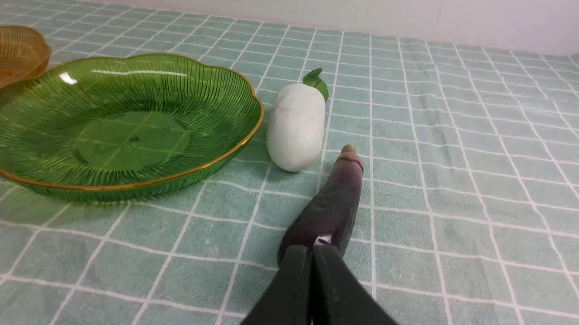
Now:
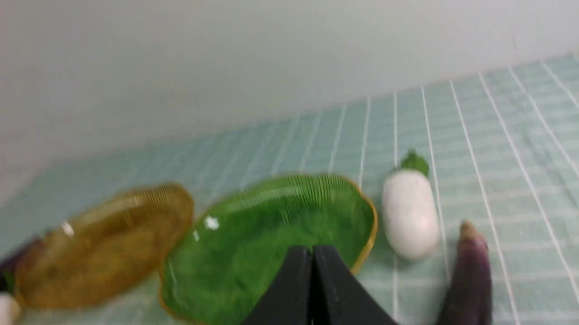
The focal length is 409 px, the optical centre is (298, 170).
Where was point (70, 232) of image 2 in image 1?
out of view
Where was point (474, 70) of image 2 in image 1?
[395, 30]
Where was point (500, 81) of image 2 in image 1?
[414, 47]
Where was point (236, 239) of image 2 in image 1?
[92, 109]
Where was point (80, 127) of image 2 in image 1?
out of view
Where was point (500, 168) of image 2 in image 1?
[392, 116]
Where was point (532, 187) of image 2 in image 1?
[416, 137]
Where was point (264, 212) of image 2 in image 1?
[136, 91]
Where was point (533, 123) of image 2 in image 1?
[432, 88]
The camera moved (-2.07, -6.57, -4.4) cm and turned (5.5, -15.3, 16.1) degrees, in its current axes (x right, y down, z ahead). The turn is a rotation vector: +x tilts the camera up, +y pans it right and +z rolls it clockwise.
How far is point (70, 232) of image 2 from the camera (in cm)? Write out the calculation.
Same point in image 1: out of view, so can't triangulate
Depth by eye ≈ 64.8 cm
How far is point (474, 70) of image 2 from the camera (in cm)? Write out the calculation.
Same point in image 1: (395, 30)
Lens distortion: small
Without the rotation = (395, 30) rotated by (-5.5, 15.3, -16.1) degrees = (472, 24)
Shift in y = 24 − 70 = -46 px
Pixels from centre = 24 − 170 = -146 px
Depth = (focal length × move down − pixels from centre × move ahead) ÷ shift = (409 × (-6.57) − (-146) × (-4.4)) ÷ (-46) = (-2687.13 − 642.4) ÷ (-46) = -3329.53 ÷ (-46) = 72.4 cm
